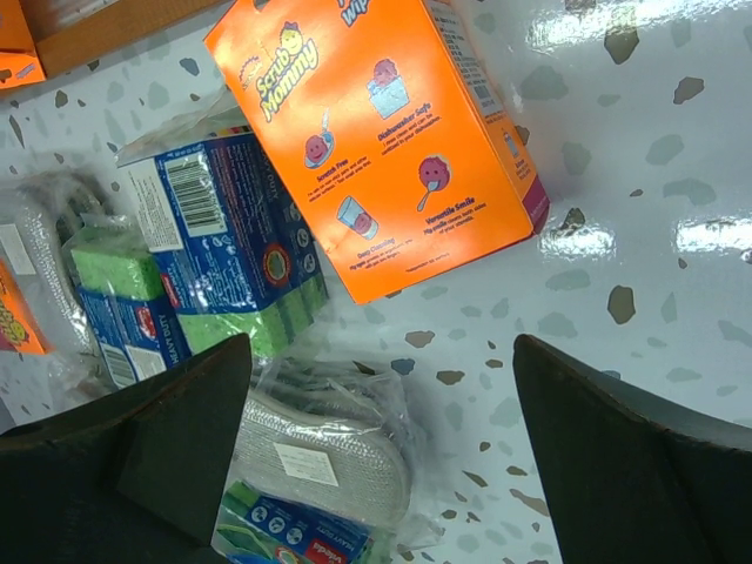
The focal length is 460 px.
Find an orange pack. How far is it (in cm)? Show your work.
Location: (377, 116)
Edges: (279, 172), (481, 68)
Apparent size = √((481 - 279)² + (172 - 68)²) = 227 px
True size ≈ 10.6 cm
Distance from the camera = focal length · true size / apparent size = 460 · 10.6 / 227 = 21.5 cm
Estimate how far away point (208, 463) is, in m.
0.114
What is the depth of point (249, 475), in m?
0.333
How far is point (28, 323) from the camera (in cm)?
42.3
